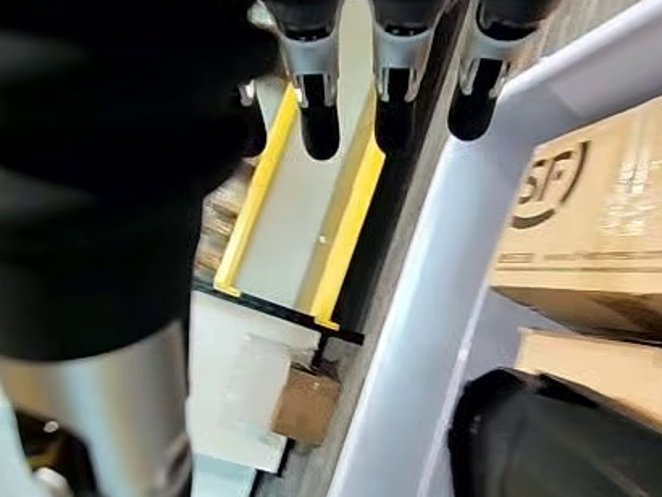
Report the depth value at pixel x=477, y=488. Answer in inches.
14.3 in
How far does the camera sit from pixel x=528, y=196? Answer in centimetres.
40.7 cm
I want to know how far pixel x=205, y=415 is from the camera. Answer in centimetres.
164.8 cm
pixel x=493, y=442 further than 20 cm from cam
Yes
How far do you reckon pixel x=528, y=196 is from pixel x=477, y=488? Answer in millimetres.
223 mm
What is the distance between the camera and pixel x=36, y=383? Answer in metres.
0.071 m
